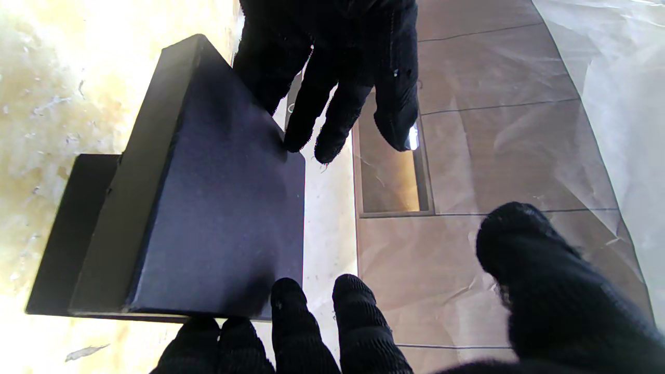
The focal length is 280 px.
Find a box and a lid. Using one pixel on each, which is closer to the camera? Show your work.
Box: at (67, 228), depth ≈ 24.1 cm
Lid: at (218, 208), depth ≈ 12.3 cm
Comparison: 12.3 < 24.1
Closer: lid
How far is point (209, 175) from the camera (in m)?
0.121
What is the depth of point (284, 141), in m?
0.227
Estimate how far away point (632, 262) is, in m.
0.472
